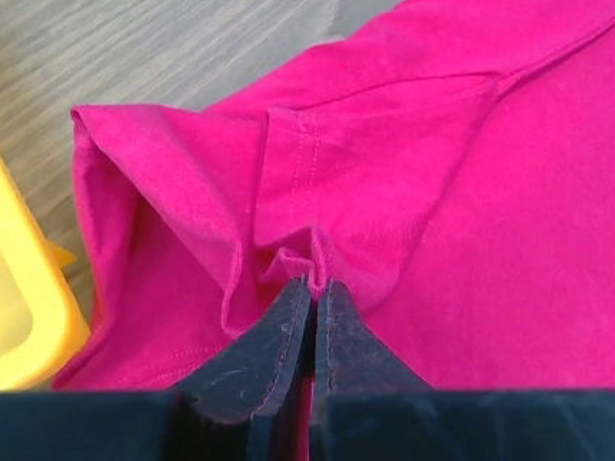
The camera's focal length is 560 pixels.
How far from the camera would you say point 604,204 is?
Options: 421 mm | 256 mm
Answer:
256 mm
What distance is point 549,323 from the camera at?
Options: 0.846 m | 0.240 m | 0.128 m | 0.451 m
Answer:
0.240 m
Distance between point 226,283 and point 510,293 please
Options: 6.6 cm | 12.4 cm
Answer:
12.4 cm
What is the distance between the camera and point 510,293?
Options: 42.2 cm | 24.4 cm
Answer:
24.4 cm
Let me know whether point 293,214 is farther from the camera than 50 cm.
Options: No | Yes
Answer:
No
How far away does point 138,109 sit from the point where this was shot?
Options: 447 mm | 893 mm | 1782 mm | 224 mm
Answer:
224 mm
